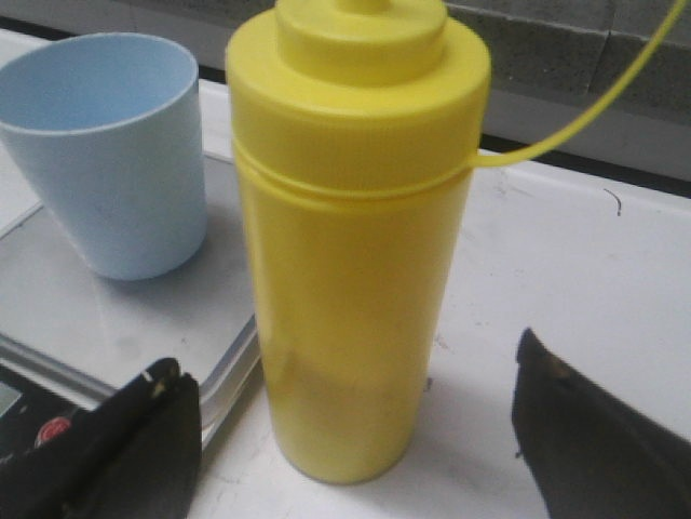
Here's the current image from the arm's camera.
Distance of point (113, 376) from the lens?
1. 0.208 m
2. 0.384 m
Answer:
1
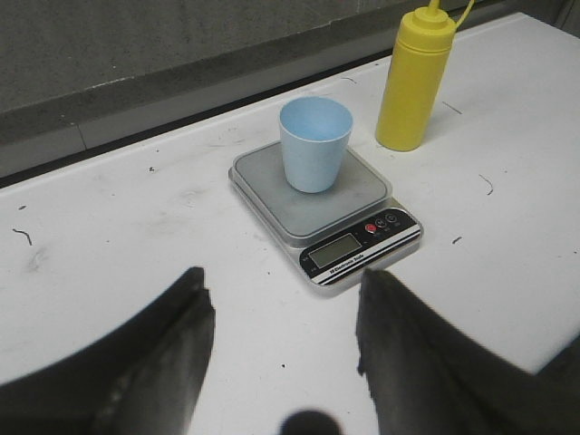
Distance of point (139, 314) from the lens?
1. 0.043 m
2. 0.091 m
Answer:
2
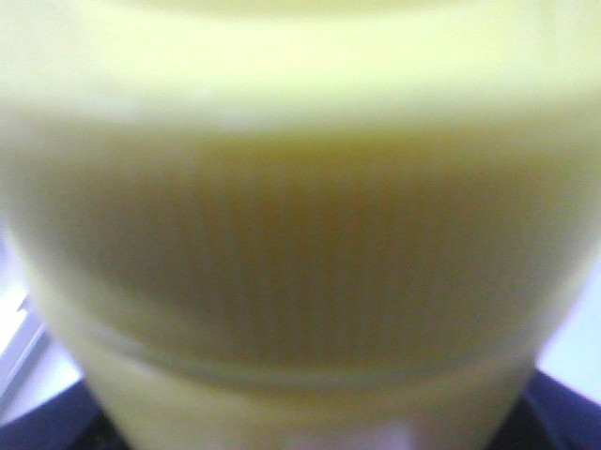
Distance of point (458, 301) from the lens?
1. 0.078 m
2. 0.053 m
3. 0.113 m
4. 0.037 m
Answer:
3
